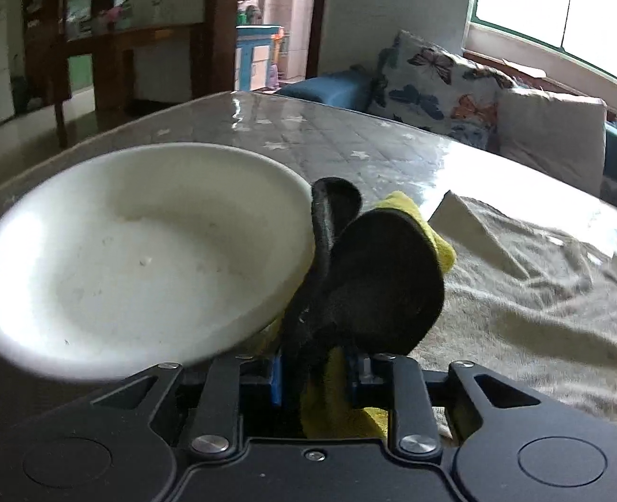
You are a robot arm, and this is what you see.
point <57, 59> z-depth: 77.4 inches
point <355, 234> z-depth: 5.4 inches
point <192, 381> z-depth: 3.3 inches
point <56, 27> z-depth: 93.7 inches
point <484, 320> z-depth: 9.4 inches
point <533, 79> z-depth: 59.8 inches
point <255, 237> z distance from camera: 10.1 inches
